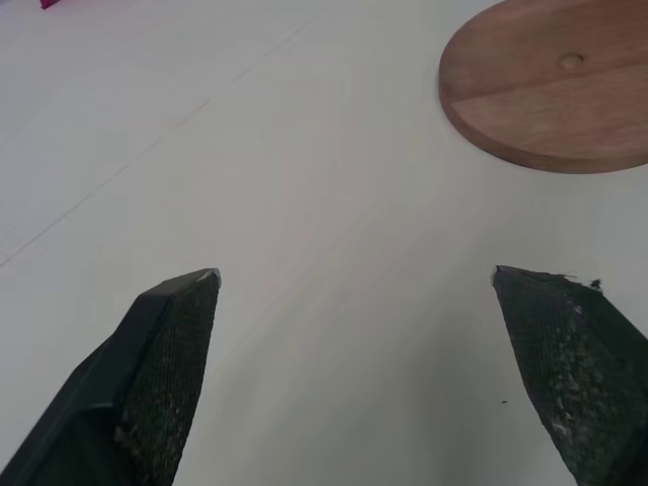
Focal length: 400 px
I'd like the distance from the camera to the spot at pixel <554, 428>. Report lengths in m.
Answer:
0.075
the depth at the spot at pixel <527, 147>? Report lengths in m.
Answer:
0.195
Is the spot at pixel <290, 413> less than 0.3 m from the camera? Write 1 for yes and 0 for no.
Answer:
1
